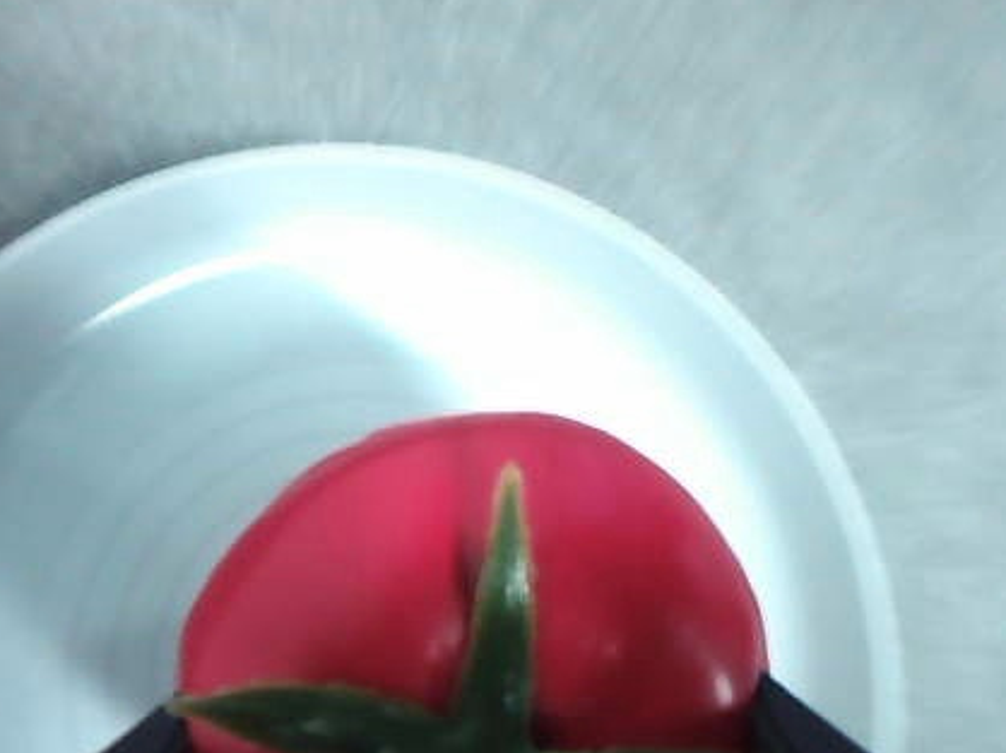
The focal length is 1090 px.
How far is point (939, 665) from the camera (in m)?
0.221
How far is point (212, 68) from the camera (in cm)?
21.8
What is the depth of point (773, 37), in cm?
23.9
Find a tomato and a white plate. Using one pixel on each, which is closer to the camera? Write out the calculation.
Tomato: pixel (528, 532), depth ≈ 10.2 cm
White plate: pixel (20, 506), depth ≈ 19.4 cm
Depths: 10.2 < 19.4
Closer: tomato
